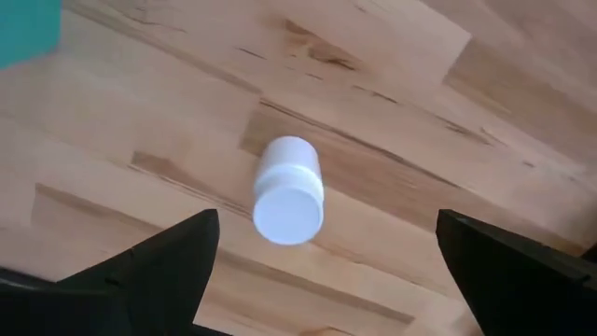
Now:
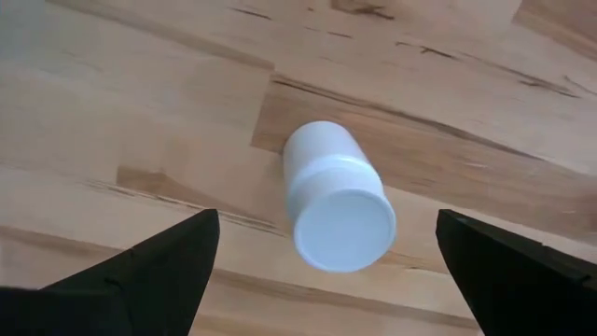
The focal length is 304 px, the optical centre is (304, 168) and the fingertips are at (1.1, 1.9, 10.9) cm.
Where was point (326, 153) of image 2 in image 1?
[285, 161]
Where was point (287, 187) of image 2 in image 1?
[255, 181]
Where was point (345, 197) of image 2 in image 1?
[289, 193]
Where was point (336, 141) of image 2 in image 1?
[297, 153]
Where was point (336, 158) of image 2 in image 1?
[290, 165]
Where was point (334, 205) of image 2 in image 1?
[282, 198]
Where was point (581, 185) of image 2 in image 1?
[493, 213]
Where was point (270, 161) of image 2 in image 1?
[250, 161]
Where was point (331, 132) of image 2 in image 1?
[296, 146]
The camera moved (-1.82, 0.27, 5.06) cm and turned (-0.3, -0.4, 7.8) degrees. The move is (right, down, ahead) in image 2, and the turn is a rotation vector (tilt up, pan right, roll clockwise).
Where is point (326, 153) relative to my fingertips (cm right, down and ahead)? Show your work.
In image 1: (285, 161)
Lens distortion: small
Without the rotation = (285, 161) rotated by (0.3, 0.4, -7.8) degrees = (286, 162)
Parallax in x = 286 - 326 = -40 px
Pixels from centre = 286 - 304 = -18 px
Depth = (focal length * move right - pixels from centre * move ahead) / parallax = (304 * (-1.82) - (-18) * 5.06) / (-40) = (-553.28 - (-91.08)) / (-40) = -462.2 / (-40) = 11.6 cm
Right of the camera = (x - centre x) * depth / focal length = (326 - 304) * 11.6 / 304 = 0.8 cm
Down from the camera = (y - centre y) * depth / focal length = (153 - 168) * 11.6 / 304 = -0.6 cm
Offset = (right, down, depth) - fingertips = (0.8, -0.6, 11.6) - (1.1, 1.9, 10.9) = (-0.3, -2.5, 0.7) cm
Between the fingers? no
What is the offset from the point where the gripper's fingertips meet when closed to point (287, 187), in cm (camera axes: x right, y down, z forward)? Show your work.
In image 1: (255, 181)
Lens distortion: small
Without the rotation = (255, 181) rotated by (0.3, 0.4, -7.8) degrees = (259, 186)
Parallax in x = 259 - 287 = -28 px
Pixels from centre = 259 - 304 = -45 px
Depth = (focal length * move right - pixels from centre * move ahead) / parallax = (304 * (-1.82) - (-45) * 5.06) / (-28) = (-553.28 - (-227.7)) / (-28) = -325.58 / (-28) = 11.6 cm
Right of the camera = (x - centre x) * depth / focal length = (287 - 304) * 11.6 / 304 = -0.6 cm
Down from the camera = (y - centre y) * depth / focal length = (187 - 168) * 11.6 / 304 = 0.7 cm
Offset = (right, down, depth) - fingertips = (-0.6, 0.7, 11.6) - (1.1, 1.9, 10.9) = (-1.7, -1.2, 0.7) cm
Between the fingers? maybe
